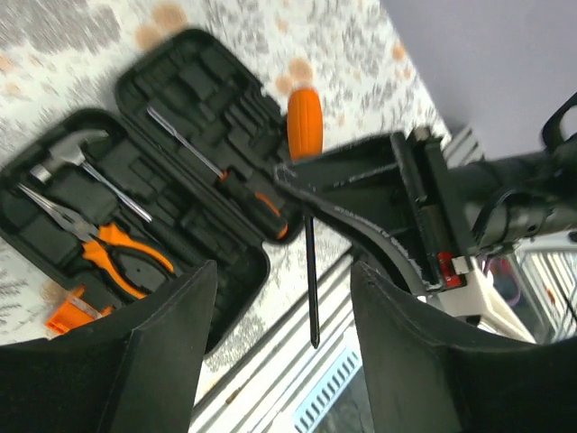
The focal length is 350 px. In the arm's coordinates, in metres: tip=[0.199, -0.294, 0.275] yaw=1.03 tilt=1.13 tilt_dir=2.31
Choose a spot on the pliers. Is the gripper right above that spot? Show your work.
Pliers: pixel (96, 239)
Going straight down, the gripper lands at: (155, 275)
Offset right in the picture ~ -0.059 m
Offset up in the picture ~ 0.032 m
Picture right, in the arm's axes = (cos(yaw), sin(yaw)) = (cos(1.03), sin(1.03)) = (0.515, 0.857)
Picture up, in the arm's axes = (-sin(yaw), cos(yaw)) = (-0.857, 0.515)
Move = offset right * picture right + offset up * picture up = -0.059 * (0.515, 0.857) + 0.032 * (-0.857, 0.515) = (-0.058, -0.034) m
New position = tip + move = (0.199, -0.294) + (-0.058, -0.034) = (0.141, -0.328) m
Distance to move = sqrt((-0.058)**2 + (-0.034)**2) = 0.067 m
Lined up (within 0.02 m)? 0.067 >= 0.02, so no
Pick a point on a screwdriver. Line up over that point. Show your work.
Screwdriver: pixel (255, 205)
Going straight down, the gripper lands at: (155, 275)
Offset right in the picture ~ 0.096 m
Offset up in the picture ~ 0.080 m
Picture right, in the arm's axes = (cos(yaw), sin(yaw)) = (cos(1.03), sin(1.03)) = (0.515, 0.857)
Picture up, in the arm's axes = (-sin(yaw), cos(yaw)) = (-0.857, 0.515)
Move = offset right * picture right + offset up * picture up = 0.096 * (0.515, 0.857) + 0.080 * (-0.857, 0.515) = (-0.019, 0.123) m
New position = tip + move = (0.199, -0.294) + (-0.019, 0.123) = (0.180, -0.171) m
Distance to move = sqrt((-0.019)**2 + 0.123**2) = 0.124 m
Already lined up (within 0.02 m)? 0.124 >= 0.02, so no
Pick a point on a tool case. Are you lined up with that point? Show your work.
Tool case: pixel (189, 78)
Going straight down, the gripper lands at: (155, 275)
Offset right in the picture ~ 0.016 m
Offset up in the picture ~ 0.214 m
Picture right, in the arm's axes = (cos(yaw), sin(yaw)) = (cos(1.03), sin(1.03)) = (0.515, 0.857)
Picture up, in the arm's axes = (-sin(yaw), cos(yaw)) = (-0.857, 0.515)
Move = offset right * picture right + offset up * picture up = 0.016 * (0.515, 0.857) + 0.214 * (-0.857, 0.515) = (-0.175, 0.124) m
New position = tip + move = (0.199, -0.294) + (-0.175, 0.124) = (0.024, -0.170) m
Distance to move = sqrt((-0.175)**2 + 0.124**2) = 0.214 m
Lined up (within 0.02 m)? 0.214 >= 0.02, so no
